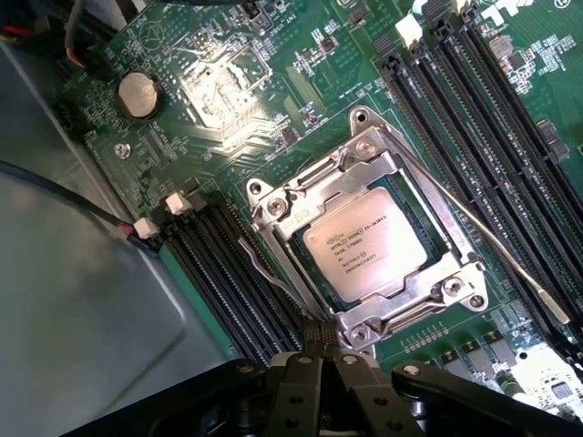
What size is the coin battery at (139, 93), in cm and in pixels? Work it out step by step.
Physical span ≈ 2.0 cm
Edges: (128, 73), (150, 113)
Span in pixels = √((150 - 128)² + (113 - 73)²) = 46 px
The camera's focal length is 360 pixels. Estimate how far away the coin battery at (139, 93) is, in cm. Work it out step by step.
Depth = focal length × physical span / span in pixels = 360 × 2.0 / 46 = 15.7 cm
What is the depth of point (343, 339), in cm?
16.1
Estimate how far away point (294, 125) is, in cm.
15.5
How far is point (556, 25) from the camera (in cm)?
13.0
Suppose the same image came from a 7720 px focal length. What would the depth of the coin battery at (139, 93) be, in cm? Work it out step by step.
Depth = focal length × physical span / span in pixels = 7720 × 2.0 / 46 = 335.7 cm
